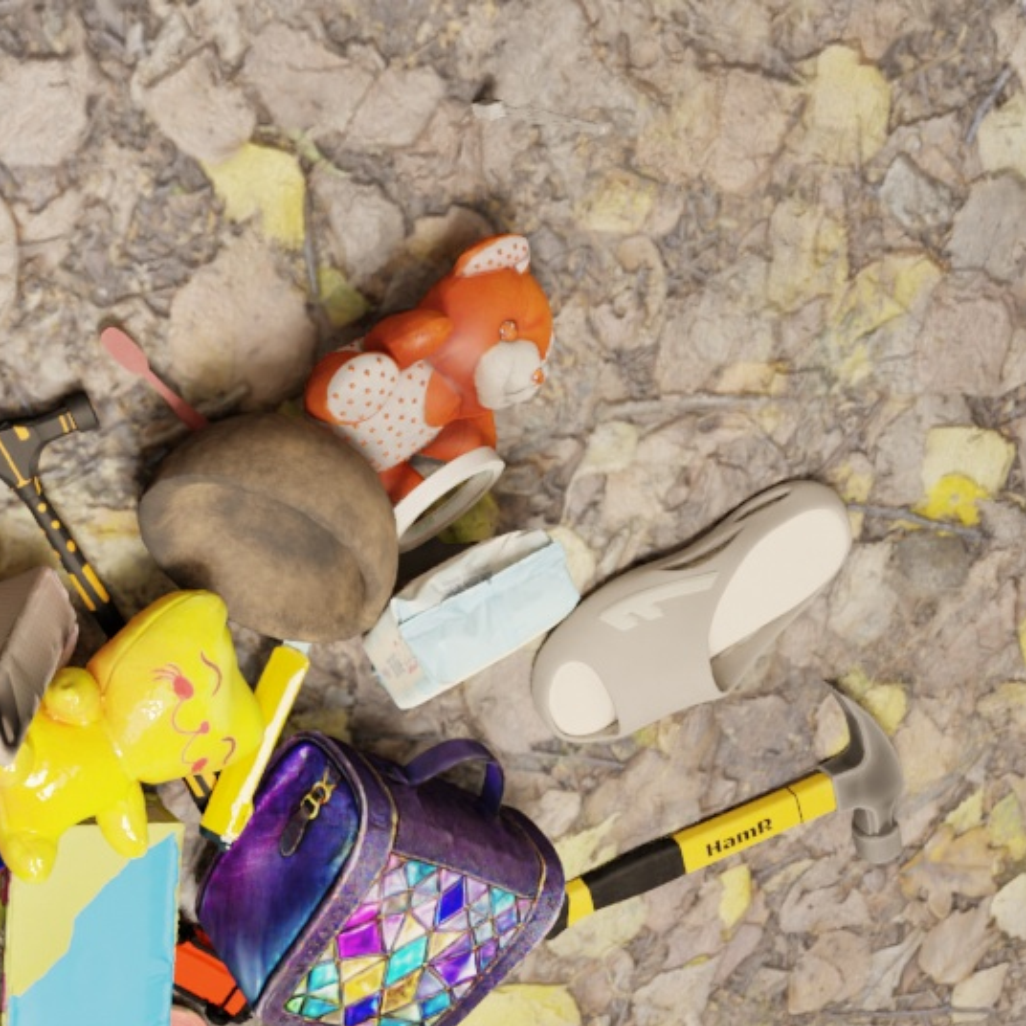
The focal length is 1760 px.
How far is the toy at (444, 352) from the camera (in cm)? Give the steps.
Edge pixels: (307, 413), (530, 245)
Physical size ~ 17.4 cm
Size in pixels = sqrt((530 - 307)**2 + (413 - 245)**2) = 279 px
Distance = focal length * physical size / size in pixels = 1760 * 17.4 / 279 = 109.8 cm
